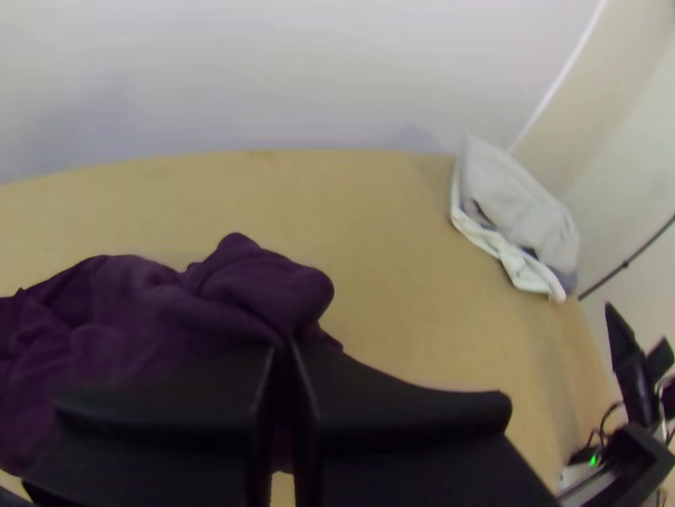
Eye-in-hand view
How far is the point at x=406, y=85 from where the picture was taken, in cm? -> The z-distance from the camera to the point at x=406, y=85 is 62 cm.
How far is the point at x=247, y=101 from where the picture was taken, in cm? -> The z-distance from the camera to the point at x=247, y=101 is 52 cm.
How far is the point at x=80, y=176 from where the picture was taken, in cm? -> The z-distance from the camera to the point at x=80, y=176 is 34 cm.
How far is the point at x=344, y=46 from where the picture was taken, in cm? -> The z-distance from the camera to the point at x=344, y=46 is 49 cm.
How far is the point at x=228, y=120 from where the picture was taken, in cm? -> The z-distance from the camera to the point at x=228, y=120 is 53 cm.
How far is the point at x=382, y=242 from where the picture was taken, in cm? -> The z-distance from the camera to the point at x=382, y=242 is 45 cm.
